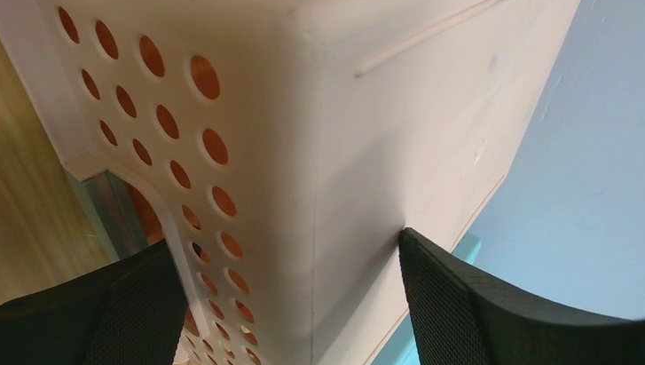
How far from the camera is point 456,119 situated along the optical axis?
14.0cm

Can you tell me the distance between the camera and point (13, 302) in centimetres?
7.3

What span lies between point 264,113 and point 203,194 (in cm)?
3.2

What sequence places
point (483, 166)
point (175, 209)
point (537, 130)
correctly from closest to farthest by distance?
point (175, 209) → point (483, 166) → point (537, 130)

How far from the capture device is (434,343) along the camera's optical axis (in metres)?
0.106

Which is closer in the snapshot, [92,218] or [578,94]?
[92,218]

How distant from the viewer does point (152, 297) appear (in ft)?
0.343

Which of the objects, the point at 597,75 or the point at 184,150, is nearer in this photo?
the point at 184,150

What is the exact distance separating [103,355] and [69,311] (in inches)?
0.66

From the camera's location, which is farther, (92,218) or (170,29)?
(92,218)

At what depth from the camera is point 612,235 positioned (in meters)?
0.371

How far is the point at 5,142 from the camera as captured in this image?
0.332 ft

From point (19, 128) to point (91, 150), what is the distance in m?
0.018

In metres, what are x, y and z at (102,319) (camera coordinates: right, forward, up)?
(-0.047, 0.080, -0.029)

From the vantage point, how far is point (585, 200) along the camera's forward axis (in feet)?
1.217

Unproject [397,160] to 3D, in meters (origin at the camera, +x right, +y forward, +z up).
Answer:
(0.021, 0.110, 0.006)

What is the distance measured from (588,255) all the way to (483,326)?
0.402m

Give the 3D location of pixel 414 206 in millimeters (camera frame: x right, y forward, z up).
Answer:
(34, 142, -9)

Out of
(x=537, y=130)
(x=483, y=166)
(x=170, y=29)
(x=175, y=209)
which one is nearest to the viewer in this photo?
(x=170, y=29)

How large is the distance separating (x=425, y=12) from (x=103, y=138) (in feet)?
0.296

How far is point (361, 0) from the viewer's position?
0.227 feet

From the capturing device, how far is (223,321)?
0.128 metres

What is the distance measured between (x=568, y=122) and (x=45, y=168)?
1.275 ft
